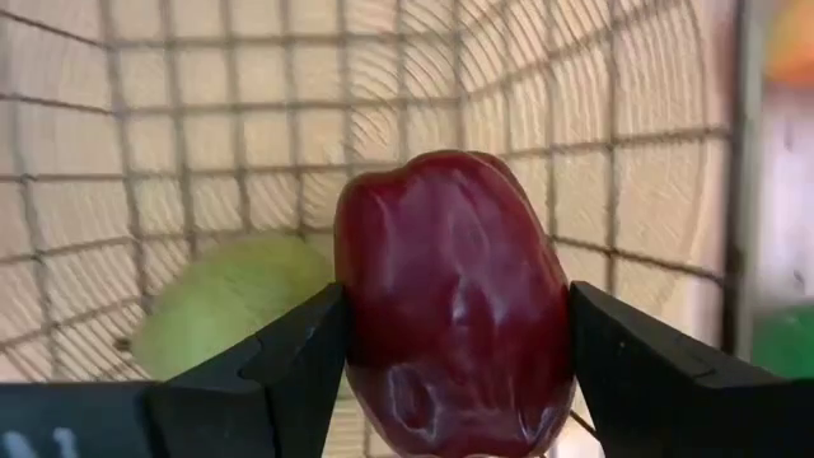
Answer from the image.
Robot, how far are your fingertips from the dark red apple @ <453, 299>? approximately 0.019 m
